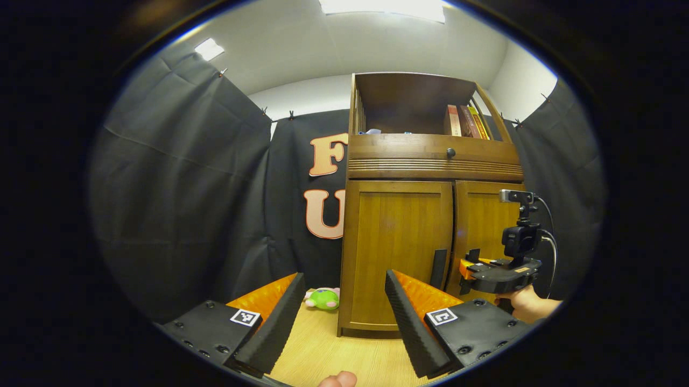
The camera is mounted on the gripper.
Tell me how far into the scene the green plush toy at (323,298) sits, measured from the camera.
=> Roughly 24.3 in
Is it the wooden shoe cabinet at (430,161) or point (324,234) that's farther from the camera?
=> Point (324,234)
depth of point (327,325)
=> Roughly 20.0 in
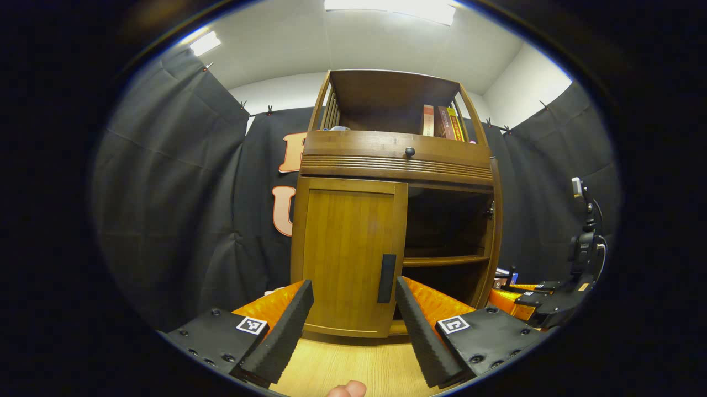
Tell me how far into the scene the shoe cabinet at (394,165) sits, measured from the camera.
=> Roughly 17.1 in
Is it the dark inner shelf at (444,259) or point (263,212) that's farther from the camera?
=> Point (263,212)
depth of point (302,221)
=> Roughly 16.8 in
